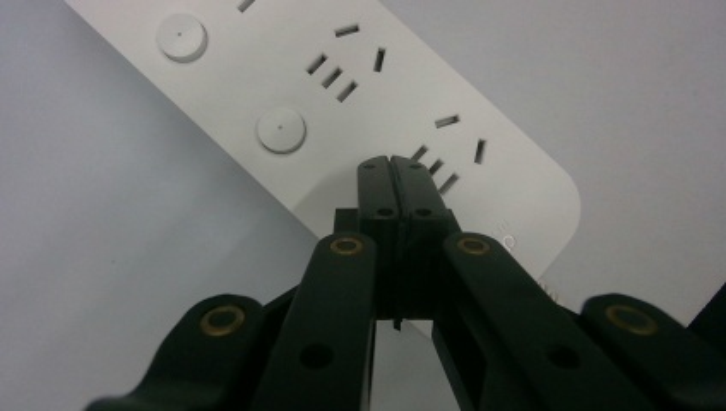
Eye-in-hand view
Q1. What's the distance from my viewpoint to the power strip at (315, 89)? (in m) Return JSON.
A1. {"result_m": 0.115}

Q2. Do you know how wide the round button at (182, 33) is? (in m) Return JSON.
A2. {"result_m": 0.016}

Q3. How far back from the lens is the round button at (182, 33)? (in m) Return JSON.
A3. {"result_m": 0.112}

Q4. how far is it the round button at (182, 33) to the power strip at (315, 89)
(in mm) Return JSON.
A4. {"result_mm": 44}

